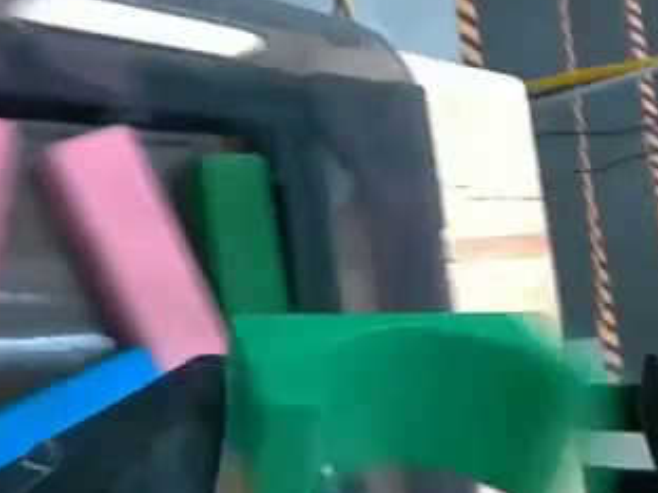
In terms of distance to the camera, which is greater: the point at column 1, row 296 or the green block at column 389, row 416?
point at column 1, row 296

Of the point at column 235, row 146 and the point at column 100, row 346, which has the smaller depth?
point at column 100, row 346

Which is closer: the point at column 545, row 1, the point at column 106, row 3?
point at column 106, row 3

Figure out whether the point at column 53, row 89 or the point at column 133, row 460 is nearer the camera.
point at column 133, row 460

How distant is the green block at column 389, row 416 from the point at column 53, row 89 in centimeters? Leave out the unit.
13.3

